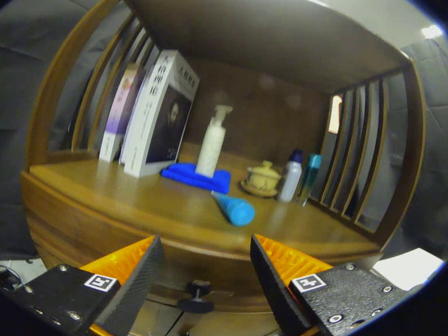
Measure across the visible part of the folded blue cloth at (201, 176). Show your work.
Physical span: about 13.1 cm
Edges: (166, 168), (228, 183)
Span in pixels = sqrt((228 - 166)^2 + (183 - 168)^2) = 64 px
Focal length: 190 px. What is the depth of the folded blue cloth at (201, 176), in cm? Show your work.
Distance = focal length * physical span / span in pixels = 190 * 13.1 / 64 = 38.9 cm
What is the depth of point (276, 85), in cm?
48.9
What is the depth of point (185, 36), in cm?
36.4
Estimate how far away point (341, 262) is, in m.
0.159
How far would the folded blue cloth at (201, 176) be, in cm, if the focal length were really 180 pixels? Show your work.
Distance = focal length * physical span / span in pixels = 180 * 13.1 / 64 = 36.8 cm
